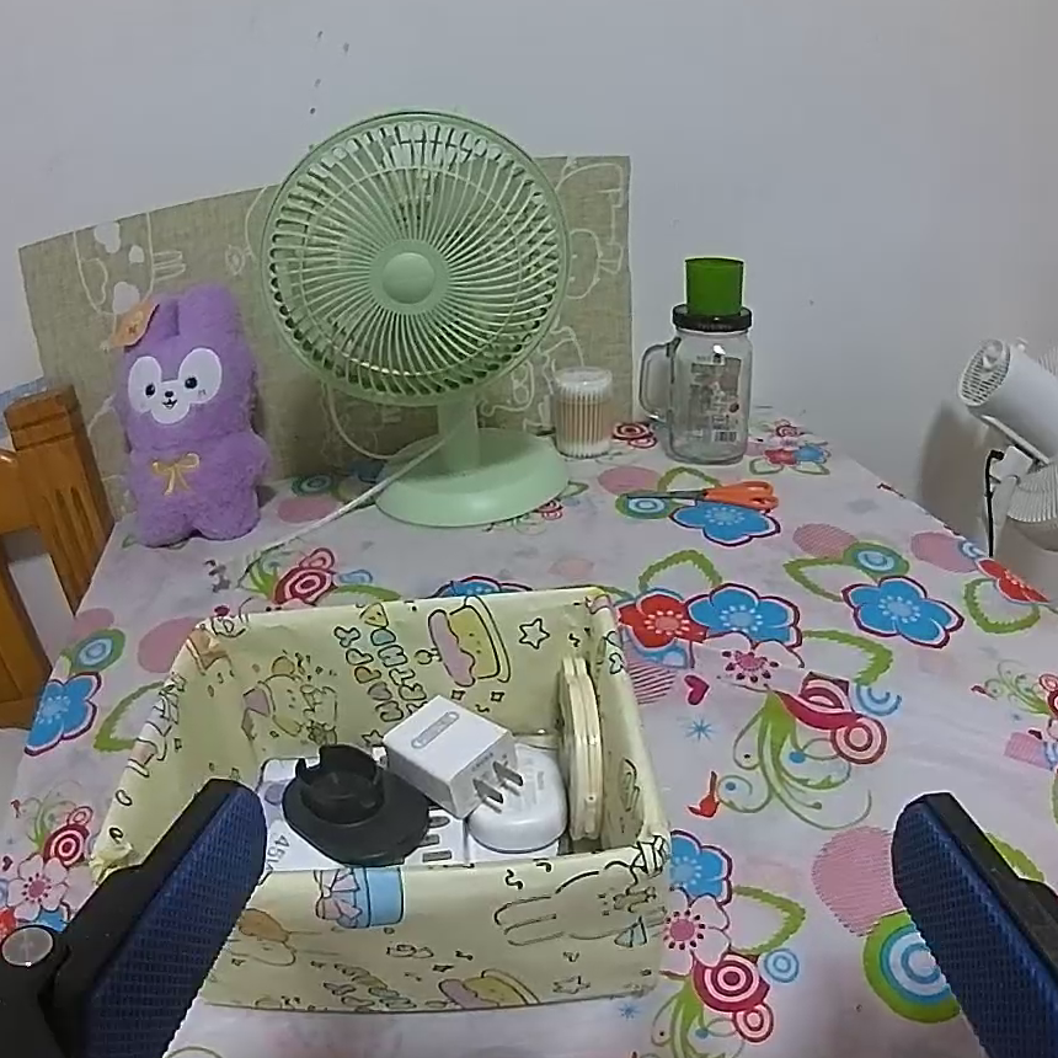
If a sonar at the camera pinged, whose echo would come back last, the purple plush at (192, 420) or the white plug charger at (444, 752)?
Answer: the purple plush
If the white plug charger at (444, 752) were tagged 'small' and the purple plush at (192, 420) tagged 'large', would the tags be wrong?
Answer: no
To crop this photo so the black round adapter at (348, 801) stays in but the cream round disc at (582, 746) is cut off, which side should I trim from, right or left?
Answer: right
At a constant speed, which of the cotton-swab jar at (582, 413) or the black round adapter at (348, 801) would the camera reach sooner if heading straight for it?
Answer: the black round adapter
After mirroring the image horizontally, which of the two has the larger x coordinate, the purple plush at (192, 420) or the cream round disc at (582, 746)?
Answer: the purple plush
If this photo were rotated 90 degrees counterclockwise, would the green desk fan at (420, 327) be below or above the purple plush at (192, 420)?
Answer: above
